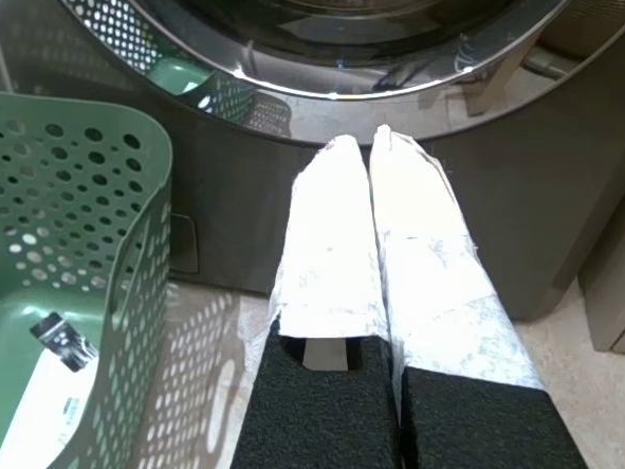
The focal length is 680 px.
Question: Tell me the distance between the point at x=614, y=227 and the point at x=601, y=272. Answer in inches. No need to be exact. Leave out the unit.
Answer: 3

Question: Tell me the distance between the point at x=448, y=78 and the point at x=20, y=94. Answer in inches. No need to be exact. Leave out the unit.
Answer: 16

Question: Tell me the distance between the point at x=222, y=434 and the point at x=228, y=309. Answer in inches. No need to be exact. Leave out the unit.
Answer: 6

Question: The point at x=222, y=434 is how far from the camera? Answer in inches. No need to be exact. Leave out the unit.
Answer: 30

Question: What is the depth value of the point at x=228, y=309? Answer in inches. No need to be exact. Leave out the unit.
Answer: 34

Question: Could you estimate how far the point at x=11, y=137 is from the camera? Answer in inches. No need to be exact. Leave out the unit.
Answer: 27

Question: Tell me the distance from the camera to the point at x=601, y=272. Answer in inches. No need to be exact. Leave out the unit.
Answer: 34

Question: Check whether the distance from the camera to the point at x=614, y=227 is below 50 in. True or false?
Answer: true

